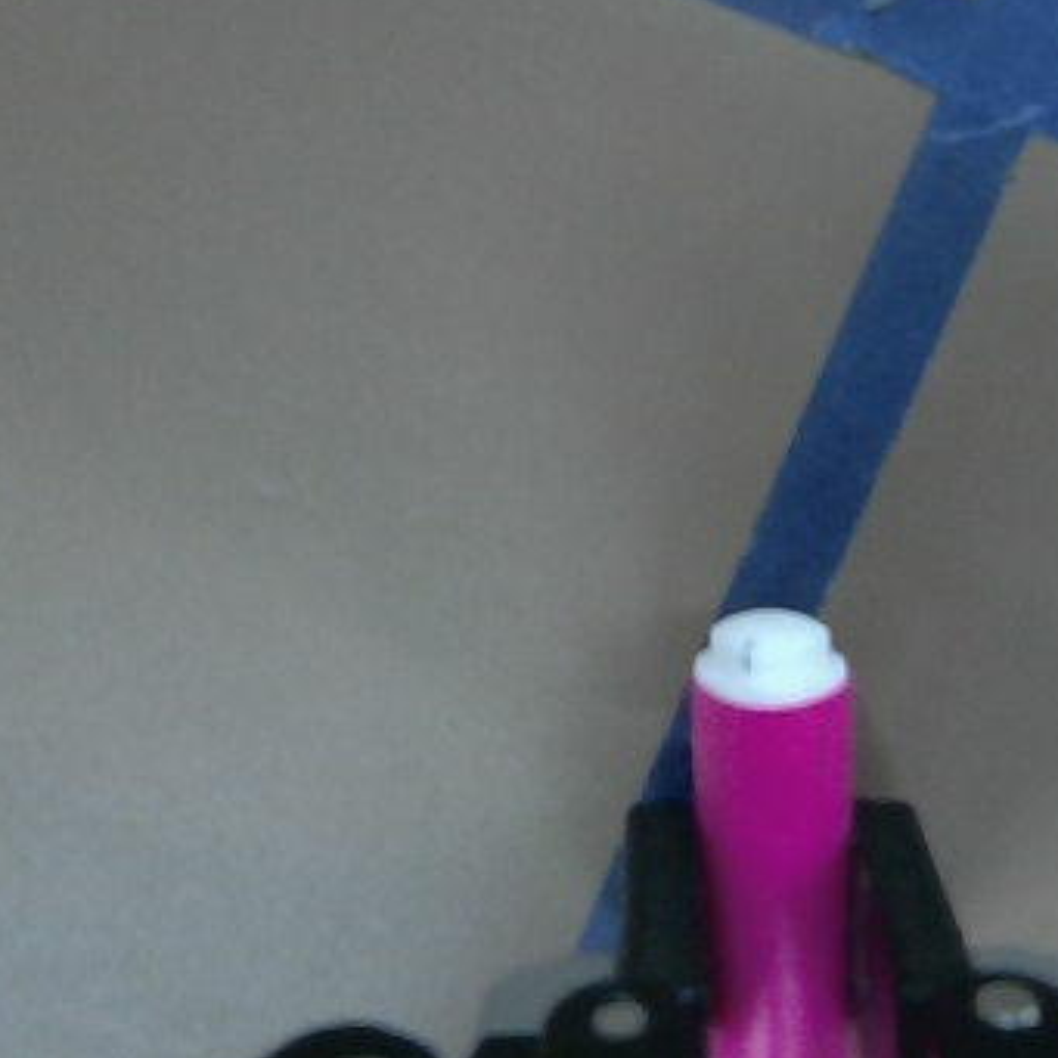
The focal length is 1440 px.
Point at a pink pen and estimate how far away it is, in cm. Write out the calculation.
Position in the image: (771, 681)
Edges: (706, 867), (849, 866)
Span in the image = √((849 - 706)² + (867 - 866)²) = 143 px
Actual span ≈ 1.4 cm
Depth = focal length × actual span / span in the image = 1440 × 1.4 / 143 = 14.1 cm
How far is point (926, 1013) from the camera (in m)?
0.119
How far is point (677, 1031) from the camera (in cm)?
11.3
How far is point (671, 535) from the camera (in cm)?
15.3
